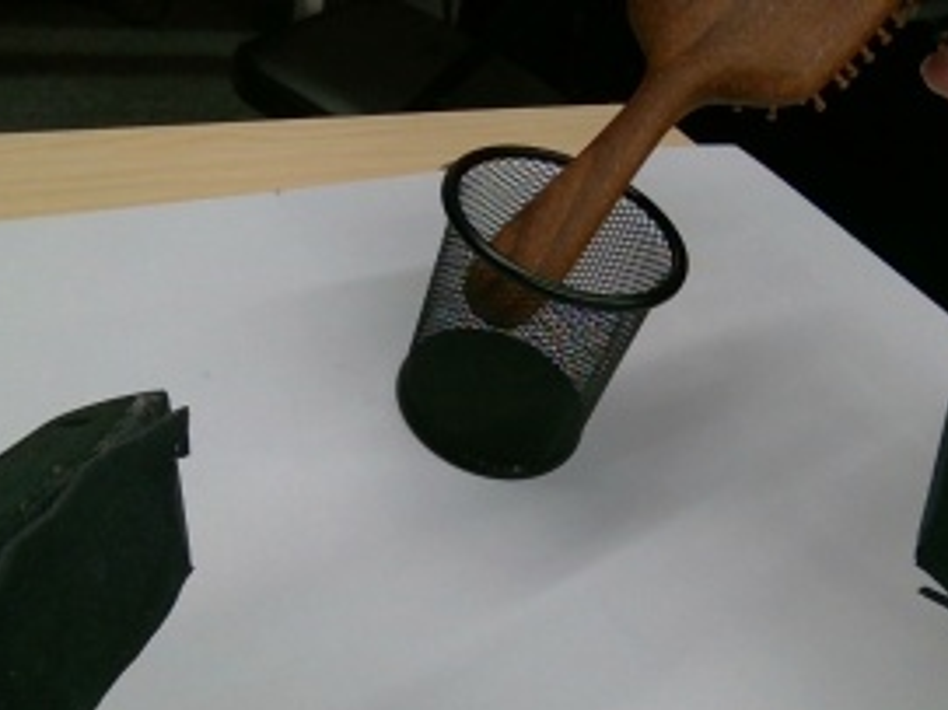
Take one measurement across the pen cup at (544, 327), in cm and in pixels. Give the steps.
True size ≈ 7.4 cm
Edges: (430, 273), (617, 362)
Size in the image = √((617 − 430)² + (362 − 273)²) = 207 px
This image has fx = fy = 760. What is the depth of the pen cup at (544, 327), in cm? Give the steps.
Distance = focal length × true size ÷ size in the image = 760 × 7.4 ÷ 207 = 27.2 cm
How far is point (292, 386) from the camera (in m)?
0.307
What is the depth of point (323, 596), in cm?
25.1
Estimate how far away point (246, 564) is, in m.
0.250
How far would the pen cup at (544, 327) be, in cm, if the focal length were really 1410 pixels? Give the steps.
Distance = focal length × true size ÷ size in the image = 1410 × 7.4 ÷ 207 = 50.4 cm
